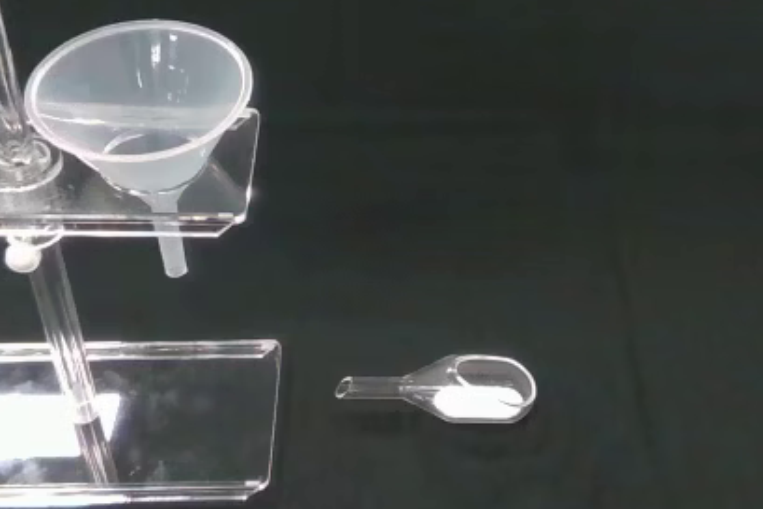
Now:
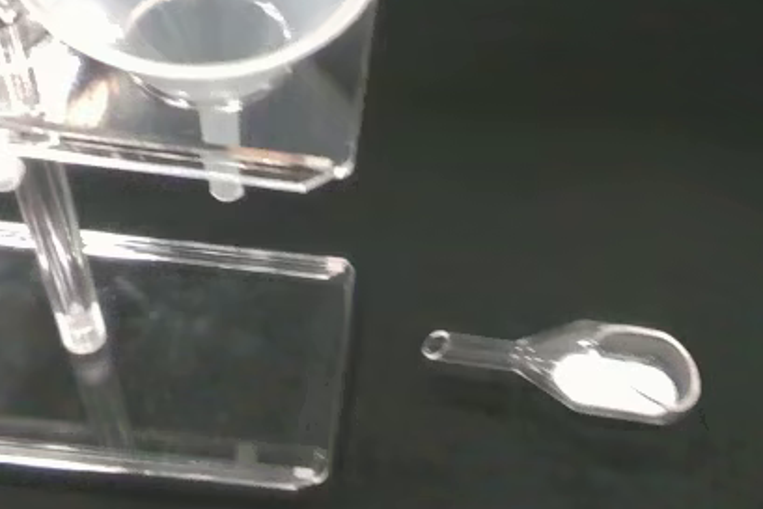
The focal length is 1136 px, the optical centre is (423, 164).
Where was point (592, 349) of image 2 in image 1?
[458, 377]
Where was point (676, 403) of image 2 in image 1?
[521, 406]
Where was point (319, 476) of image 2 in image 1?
[263, 484]
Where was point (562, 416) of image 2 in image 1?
[441, 429]
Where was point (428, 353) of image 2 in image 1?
[338, 394]
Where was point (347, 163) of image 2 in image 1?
[243, 214]
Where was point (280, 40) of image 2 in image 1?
[196, 150]
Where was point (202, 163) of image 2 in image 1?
[153, 225]
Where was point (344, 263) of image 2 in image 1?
[273, 343]
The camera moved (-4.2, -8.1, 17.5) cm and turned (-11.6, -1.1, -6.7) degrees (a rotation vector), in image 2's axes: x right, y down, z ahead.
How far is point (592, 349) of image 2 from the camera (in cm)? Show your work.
In image 1: (458, 377)
Lens distortion: small
Corrected for the turn = (458, 377) rotated by (11.6, 1.1, 6.7) degrees = (468, 149)
Shift in y = 149 - 349 = -200 px
Pixels from centre = 149 - 164 = -15 px
Depth = (focal length * move down - pixels from centre * move ahead) / shift = (1136 * (-8.1) - (-15) * 17.5) / (-200) = (-9201.6 - (-262.5)) / (-200) = -8939.1 / (-200) = 44.7 cm
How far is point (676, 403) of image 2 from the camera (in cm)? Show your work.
In image 1: (521, 406)
Lens distortion: small
Corrected for the turn = (521, 406) rotated by (11.6, 1.1, 6.7) degrees = (526, 184)
Shift in y = 184 - 403 = -219 px
Pixels from centre = 184 - 164 = 20 px
Depth = (focal length * move down - pixels from centre * move ahead) / shift = (1136 * (-8.1) - 20 * 17.5) / (-219) = (-9201.6 - 350) / (-219) = -9551.6 / (-219) = 43.6 cm
